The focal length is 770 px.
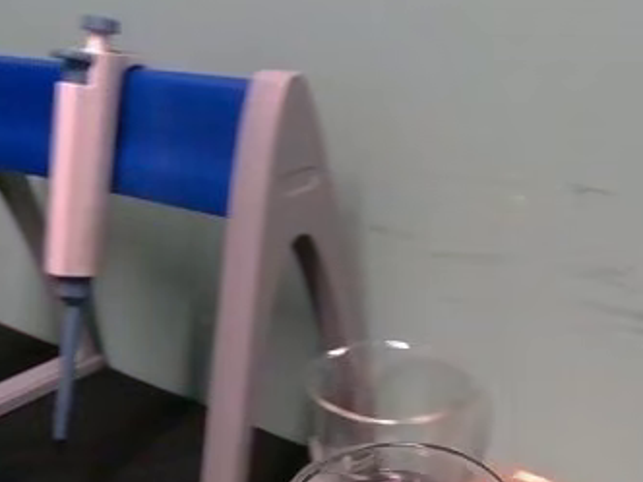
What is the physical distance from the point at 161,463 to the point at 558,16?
0.377 meters

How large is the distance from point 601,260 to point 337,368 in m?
0.156

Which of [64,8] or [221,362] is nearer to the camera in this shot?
[221,362]

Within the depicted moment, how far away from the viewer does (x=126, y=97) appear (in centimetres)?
42.0

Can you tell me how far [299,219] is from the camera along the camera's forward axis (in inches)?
15.17

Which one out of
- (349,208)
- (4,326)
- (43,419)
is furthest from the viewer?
(4,326)

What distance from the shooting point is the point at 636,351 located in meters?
0.384

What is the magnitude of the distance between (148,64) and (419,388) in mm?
291

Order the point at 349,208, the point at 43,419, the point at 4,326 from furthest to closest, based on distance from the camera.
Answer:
1. the point at 4,326
2. the point at 43,419
3. the point at 349,208

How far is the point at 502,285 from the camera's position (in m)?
0.421

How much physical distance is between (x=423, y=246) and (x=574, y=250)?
90 millimetres

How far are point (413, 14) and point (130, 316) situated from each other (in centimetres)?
35.1

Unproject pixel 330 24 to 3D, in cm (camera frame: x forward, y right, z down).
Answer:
(44.7, 0.5, -12.2)

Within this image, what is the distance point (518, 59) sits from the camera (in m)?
0.386

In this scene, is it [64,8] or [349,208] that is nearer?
[349,208]

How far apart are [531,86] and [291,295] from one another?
21.3 centimetres

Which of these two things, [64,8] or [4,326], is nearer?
[64,8]

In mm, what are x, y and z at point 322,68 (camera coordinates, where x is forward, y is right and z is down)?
(458, 1, -100)

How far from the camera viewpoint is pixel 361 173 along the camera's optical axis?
460 millimetres

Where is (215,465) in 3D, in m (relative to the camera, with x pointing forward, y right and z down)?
(0.383, -0.054, 0.115)

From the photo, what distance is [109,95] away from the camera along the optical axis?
41.0 cm

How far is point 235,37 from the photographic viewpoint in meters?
0.491

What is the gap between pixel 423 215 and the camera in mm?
442
